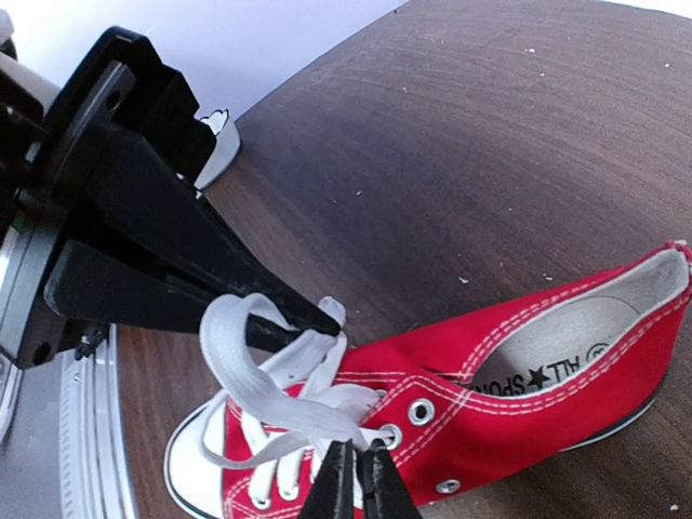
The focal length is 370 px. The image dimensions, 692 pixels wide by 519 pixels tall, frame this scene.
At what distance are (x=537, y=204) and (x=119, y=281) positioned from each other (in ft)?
0.699

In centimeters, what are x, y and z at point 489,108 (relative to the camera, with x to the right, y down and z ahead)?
(11.4, -12.3, 27.4)

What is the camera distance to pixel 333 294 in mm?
236

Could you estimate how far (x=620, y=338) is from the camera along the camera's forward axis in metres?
0.087

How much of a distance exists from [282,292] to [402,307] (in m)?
0.122

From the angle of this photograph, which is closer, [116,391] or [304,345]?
[304,345]

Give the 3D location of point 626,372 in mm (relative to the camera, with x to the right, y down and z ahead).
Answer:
(85, 36, 87)

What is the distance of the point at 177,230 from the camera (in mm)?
80

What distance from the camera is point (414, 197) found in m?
0.253

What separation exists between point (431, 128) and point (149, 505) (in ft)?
1.220

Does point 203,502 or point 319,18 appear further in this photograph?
point 319,18

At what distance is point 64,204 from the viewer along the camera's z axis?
0.068 metres

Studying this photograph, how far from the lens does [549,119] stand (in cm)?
23.6

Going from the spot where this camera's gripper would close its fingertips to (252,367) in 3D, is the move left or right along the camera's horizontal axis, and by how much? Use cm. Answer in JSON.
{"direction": "left", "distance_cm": 2.3}

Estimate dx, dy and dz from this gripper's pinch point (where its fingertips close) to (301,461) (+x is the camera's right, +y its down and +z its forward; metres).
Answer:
(-0.022, 0.027, 0.038)

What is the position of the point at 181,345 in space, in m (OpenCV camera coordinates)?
(-0.143, 0.074, 0.279)

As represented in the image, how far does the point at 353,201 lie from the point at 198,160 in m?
0.163

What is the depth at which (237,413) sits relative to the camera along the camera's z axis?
159 millimetres

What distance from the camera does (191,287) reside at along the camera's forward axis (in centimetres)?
8.5

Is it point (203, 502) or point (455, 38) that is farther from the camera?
point (455, 38)

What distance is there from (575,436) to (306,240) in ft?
0.739

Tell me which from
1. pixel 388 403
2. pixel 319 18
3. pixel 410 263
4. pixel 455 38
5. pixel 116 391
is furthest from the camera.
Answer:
pixel 319 18

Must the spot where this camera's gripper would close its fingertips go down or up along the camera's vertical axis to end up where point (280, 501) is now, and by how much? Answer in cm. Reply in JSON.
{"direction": "down", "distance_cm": 4.4}

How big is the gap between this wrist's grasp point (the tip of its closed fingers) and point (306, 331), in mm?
38

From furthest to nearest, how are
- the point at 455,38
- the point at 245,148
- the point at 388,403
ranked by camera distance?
the point at 245,148
the point at 455,38
the point at 388,403

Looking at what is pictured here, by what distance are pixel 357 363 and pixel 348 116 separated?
0.295 metres

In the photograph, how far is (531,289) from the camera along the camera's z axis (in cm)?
17.5
